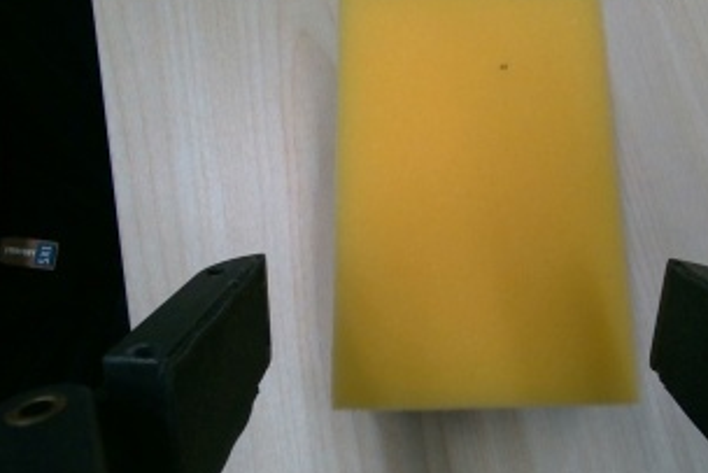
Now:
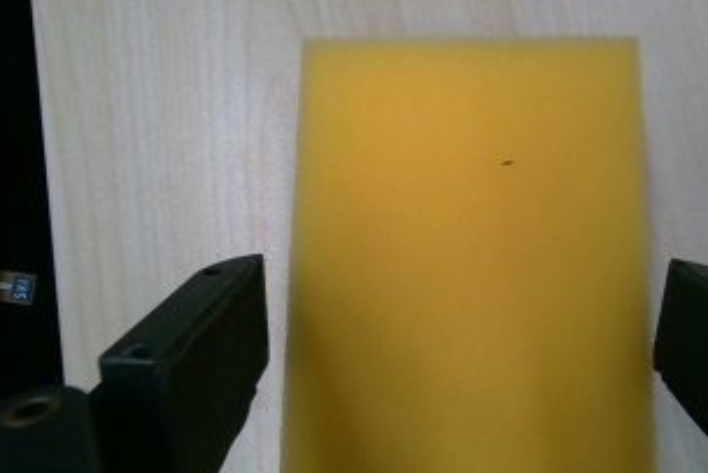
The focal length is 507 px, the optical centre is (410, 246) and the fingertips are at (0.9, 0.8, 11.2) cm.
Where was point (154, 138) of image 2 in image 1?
[203, 99]
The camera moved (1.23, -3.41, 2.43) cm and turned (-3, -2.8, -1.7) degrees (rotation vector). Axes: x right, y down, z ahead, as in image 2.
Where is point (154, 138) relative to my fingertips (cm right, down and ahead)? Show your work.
Match in image 1: (203, 99)
Lens distortion: small
Without the rotation = (203, 99) rotated by (3, 2.8, 1.7) degrees = (233, 67)
Shift in x = 233 - 154 = 79 px
Pixels from centre = 233 - 410 = -177 px
Depth = (focal length * move right - pixels from centre * move ahead) / shift = (507 * 1.23 - (-177) * 2.43) / 79 = (623.61 - (-430.11)) / 79 = 1053.72 / 79 = 13.3 cm
Right of the camera = (x - centre x) * depth / focal length = (154 - 410) * 13.3 / 507 = -6.7 cm
Down from the camera = (y - centre y) * depth / focal length = (138 - 246) * 13.3 / 507 = -2.8 cm
From the fingertips = (right, down, depth) - fingertips = (-6.7, -2.8, 13.3) - (0.9, 0.8, 11.2) = (-7.6, -3.6, 2.1) cm
Would the fingertips close on that exact spot? no
